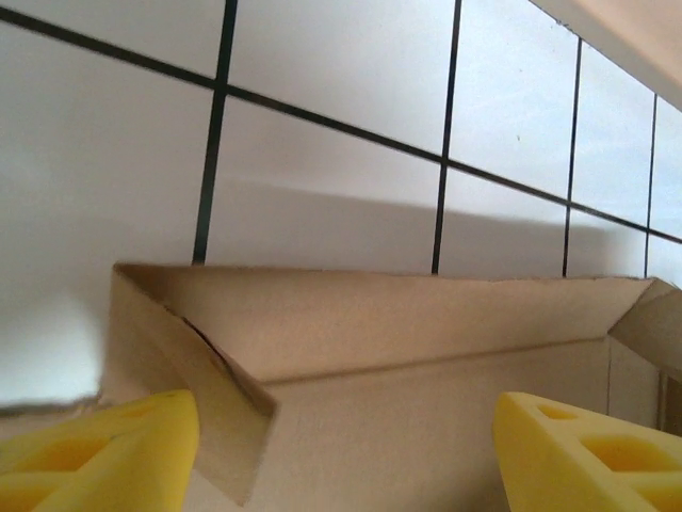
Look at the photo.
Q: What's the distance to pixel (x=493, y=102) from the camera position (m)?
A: Roughly 0.204 meters.
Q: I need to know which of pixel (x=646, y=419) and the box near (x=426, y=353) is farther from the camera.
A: Farther: pixel (x=646, y=419)
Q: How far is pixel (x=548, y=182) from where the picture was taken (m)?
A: About 0.228 meters.
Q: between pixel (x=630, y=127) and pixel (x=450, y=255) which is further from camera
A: It's pixel (x=630, y=127).
